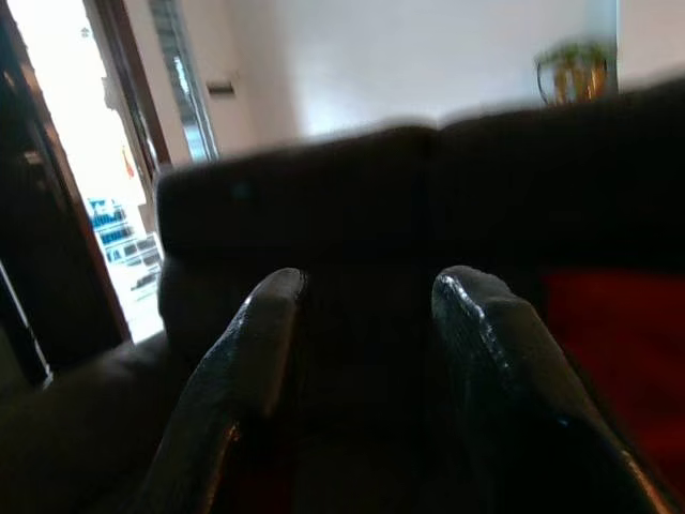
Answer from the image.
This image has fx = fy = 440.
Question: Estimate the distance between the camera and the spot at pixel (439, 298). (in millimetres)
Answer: 93 mm.

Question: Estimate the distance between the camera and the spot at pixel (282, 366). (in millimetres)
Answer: 62 mm.

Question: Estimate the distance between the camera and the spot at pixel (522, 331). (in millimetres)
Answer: 66 mm.

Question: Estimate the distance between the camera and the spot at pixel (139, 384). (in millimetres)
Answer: 820 mm.

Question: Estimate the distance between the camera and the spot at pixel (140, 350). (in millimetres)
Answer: 897 mm.

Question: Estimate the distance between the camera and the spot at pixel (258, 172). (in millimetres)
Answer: 812 mm.

